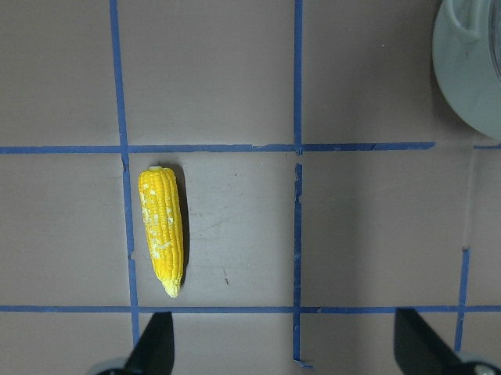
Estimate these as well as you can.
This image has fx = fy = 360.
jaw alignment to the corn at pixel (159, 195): 13.4 centimetres left and 1.4 centimetres up
